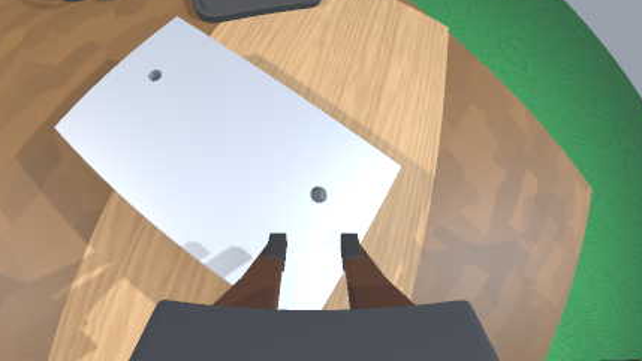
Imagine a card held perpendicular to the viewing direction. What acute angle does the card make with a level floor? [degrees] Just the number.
24
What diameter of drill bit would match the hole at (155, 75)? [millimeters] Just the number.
11
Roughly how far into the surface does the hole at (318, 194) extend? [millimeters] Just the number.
9
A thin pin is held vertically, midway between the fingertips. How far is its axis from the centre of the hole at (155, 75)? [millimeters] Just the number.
159
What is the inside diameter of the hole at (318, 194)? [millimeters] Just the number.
11
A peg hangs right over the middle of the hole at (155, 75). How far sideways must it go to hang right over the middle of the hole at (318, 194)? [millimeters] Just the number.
146
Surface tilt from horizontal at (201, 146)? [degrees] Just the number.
0
